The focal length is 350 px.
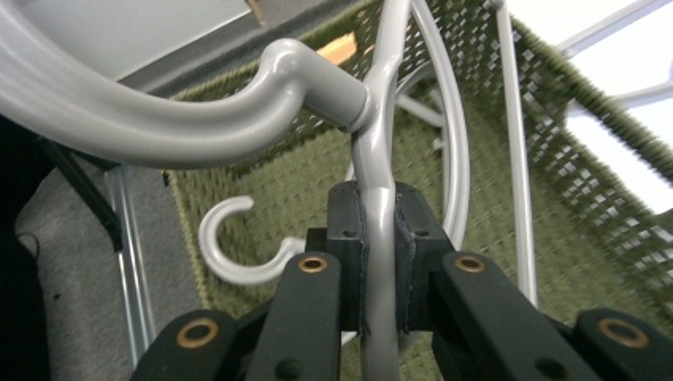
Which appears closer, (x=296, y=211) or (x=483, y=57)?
(x=483, y=57)

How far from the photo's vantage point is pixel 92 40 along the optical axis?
107.6 centimetres

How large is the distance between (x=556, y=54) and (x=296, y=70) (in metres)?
0.202

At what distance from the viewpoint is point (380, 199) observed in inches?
3.72

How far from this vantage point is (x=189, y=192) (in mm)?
238

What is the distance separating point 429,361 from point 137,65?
135.4cm

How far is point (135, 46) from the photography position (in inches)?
45.69

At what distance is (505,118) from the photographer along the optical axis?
293 millimetres

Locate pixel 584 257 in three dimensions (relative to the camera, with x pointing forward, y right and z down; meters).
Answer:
(0.255, 0.185, 0.050)

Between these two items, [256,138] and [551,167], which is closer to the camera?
[256,138]

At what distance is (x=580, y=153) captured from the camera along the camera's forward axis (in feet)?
0.742

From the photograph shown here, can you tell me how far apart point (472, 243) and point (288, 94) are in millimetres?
244

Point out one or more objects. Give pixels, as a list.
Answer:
- green woven basket (603, 159)
- grey plastic hanger (159, 102)

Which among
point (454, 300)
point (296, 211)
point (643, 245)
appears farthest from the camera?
point (296, 211)

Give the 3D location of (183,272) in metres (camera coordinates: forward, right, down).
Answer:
(1.028, -0.460, 0.244)

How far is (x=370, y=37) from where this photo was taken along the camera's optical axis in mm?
294

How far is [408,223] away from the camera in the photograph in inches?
3.37

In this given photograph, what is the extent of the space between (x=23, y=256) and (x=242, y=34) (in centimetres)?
108.7
